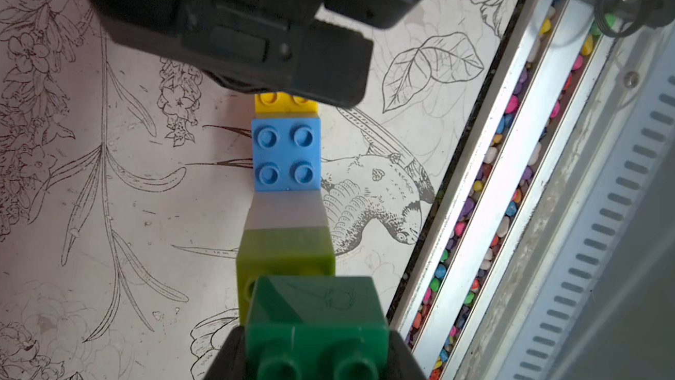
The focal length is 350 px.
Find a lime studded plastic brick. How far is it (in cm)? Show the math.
Pixel: (275, 251)
Endpoints: (236, 276), (335, 269)
Size in the image = √((335 − 236)² + (276 − 269)²) = 99 px
True size ≈ 3.2 cm
Distance from the camera = focal length × true size / size in the image = 350 × 3.2 / 99 = 11.3 cm
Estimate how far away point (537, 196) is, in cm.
23.6
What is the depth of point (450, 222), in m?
0.24
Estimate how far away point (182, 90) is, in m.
0.21
